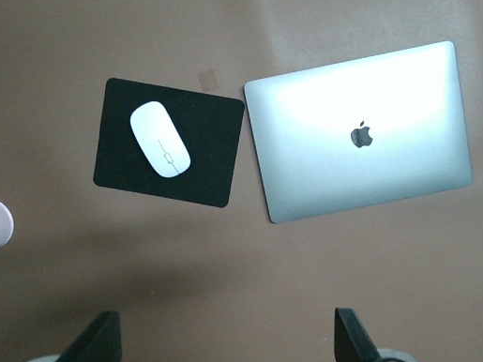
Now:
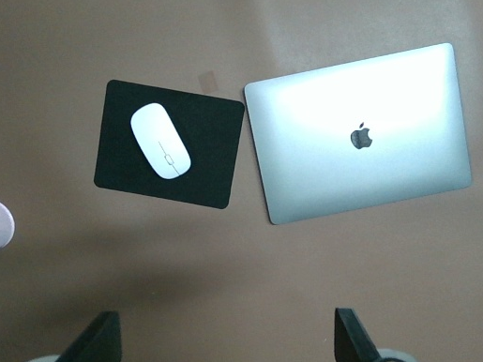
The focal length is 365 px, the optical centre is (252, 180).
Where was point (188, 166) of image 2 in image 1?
[188, 165]
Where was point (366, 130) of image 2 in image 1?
[366, 129]
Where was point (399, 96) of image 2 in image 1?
[400, 94]
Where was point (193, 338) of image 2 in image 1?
[193, 337]
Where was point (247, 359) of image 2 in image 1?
[246, 358]
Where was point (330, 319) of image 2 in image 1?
[330, 319]
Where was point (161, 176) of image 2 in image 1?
[161, 175]
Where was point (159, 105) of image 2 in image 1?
[159, 103]
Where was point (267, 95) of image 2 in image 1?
[267, 93]
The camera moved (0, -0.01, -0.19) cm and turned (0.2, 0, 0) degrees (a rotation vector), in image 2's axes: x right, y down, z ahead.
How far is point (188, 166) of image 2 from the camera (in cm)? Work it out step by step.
In image 1: (188, 165)
Lens distortion: small
Corrected for the turn = (188, 165) rotated by (-0.2, 0, 0) degrees = (188, 166)
Disparity in x = 188 - 188 = 0 px, too small to triangulate
Depth ≈ 53.1 cm
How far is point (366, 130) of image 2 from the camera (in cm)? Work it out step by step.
In image 1: (366, 129)
Lens distortion: small
Corrected for the turn = (366, 129) rotated by (-0.2, 0, 0) degrees = (366, 130)
Disparity in x = 366 - 366 = 0 px, too small to triangulate
Depth ≈ 52.5 cm
